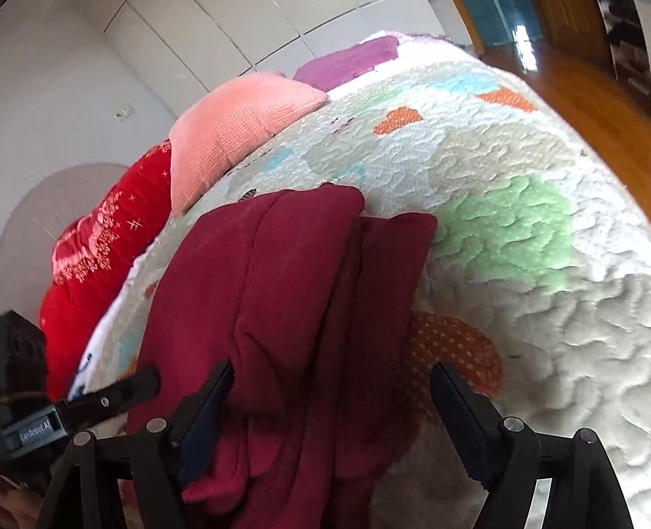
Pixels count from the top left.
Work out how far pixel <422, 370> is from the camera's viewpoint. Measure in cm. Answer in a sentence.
The camera sees pixel <422, 370> at a depth of 12 cm.
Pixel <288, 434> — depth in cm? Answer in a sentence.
The camera depth at pixel <288, 434> is 11 cm.
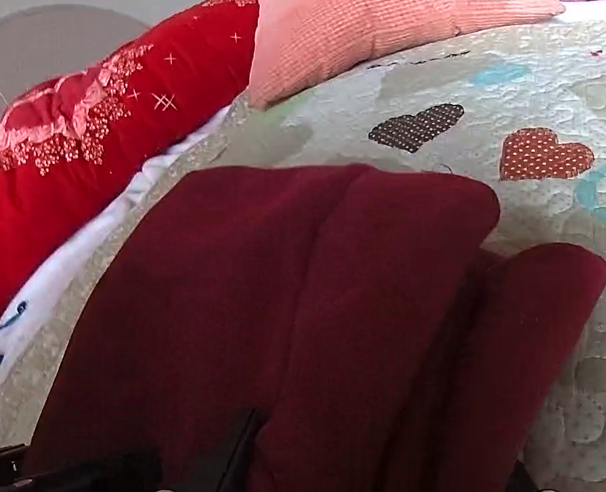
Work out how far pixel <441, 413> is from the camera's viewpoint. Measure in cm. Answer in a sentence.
The camera sees pixel <441, 413> at a depth of 10 cm.
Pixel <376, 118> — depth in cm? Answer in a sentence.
The camera depth at pixel <376, 118> is 35 cm.
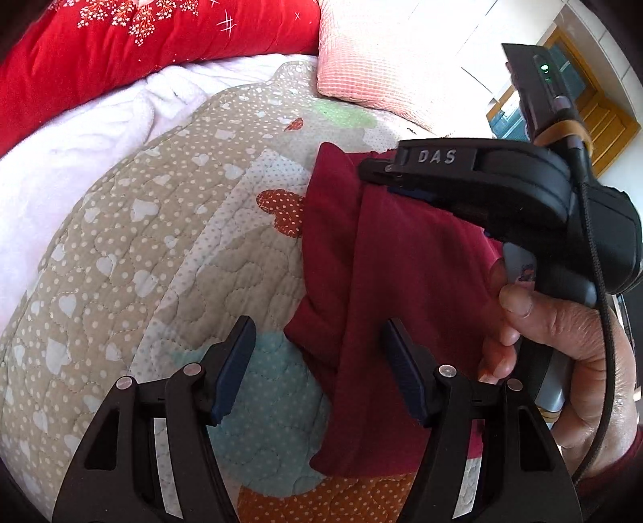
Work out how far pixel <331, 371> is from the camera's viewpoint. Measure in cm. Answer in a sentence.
The camera sees pixel <331, 371> at a depth of 11 cm.
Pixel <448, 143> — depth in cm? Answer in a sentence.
The camera depth at pixel <448, 143> is 8 cm.
